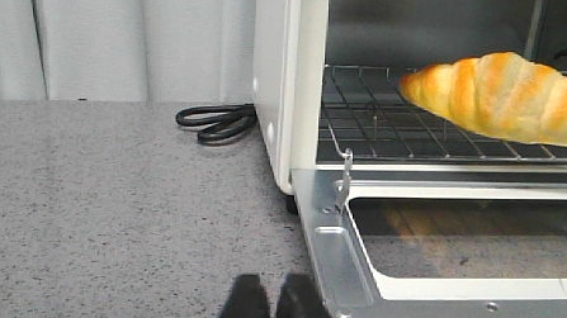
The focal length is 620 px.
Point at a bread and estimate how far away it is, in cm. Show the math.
Pixel: (504, 96)
Endpoints: (509, 139), (534, 64)
Apparent size = sqrt((534 - 509)^2 + (139 - 64)^2) = 79 px
True size ≈ 5.3 cm
Depth = focal length * true size / apparent size = 620 * 5.3 / 79 = 41.6 cm
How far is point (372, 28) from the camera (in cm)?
61.0
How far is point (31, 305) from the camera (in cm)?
34.9
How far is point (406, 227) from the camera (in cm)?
44.8
